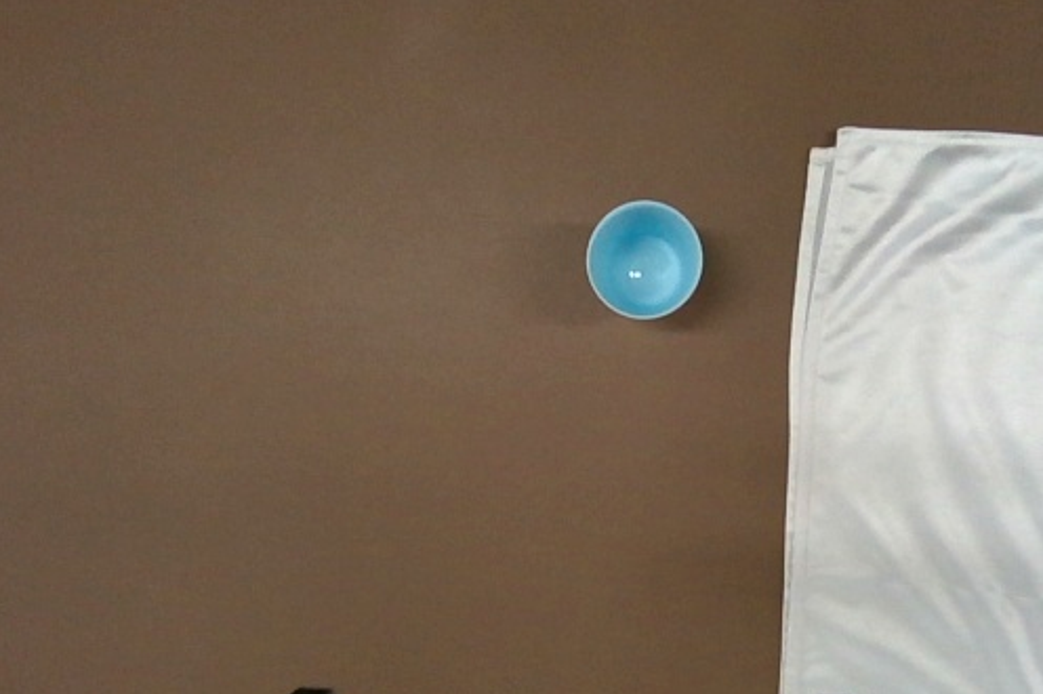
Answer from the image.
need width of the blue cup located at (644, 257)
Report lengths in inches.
3.1 inches

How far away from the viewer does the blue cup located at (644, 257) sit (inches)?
23.8 inches

